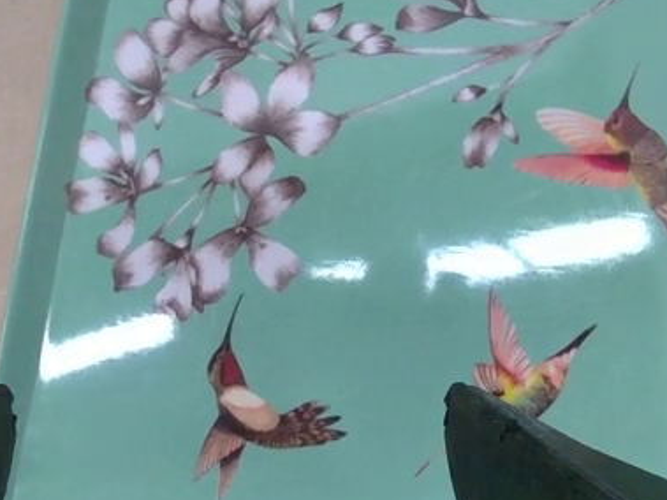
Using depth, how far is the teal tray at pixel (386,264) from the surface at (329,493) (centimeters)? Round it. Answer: 9 centimeters
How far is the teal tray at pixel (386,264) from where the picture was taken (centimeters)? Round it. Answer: 30 centimeters
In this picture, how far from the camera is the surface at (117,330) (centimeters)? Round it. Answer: 30 centimeters
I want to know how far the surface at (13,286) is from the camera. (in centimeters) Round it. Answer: 29 centimeters
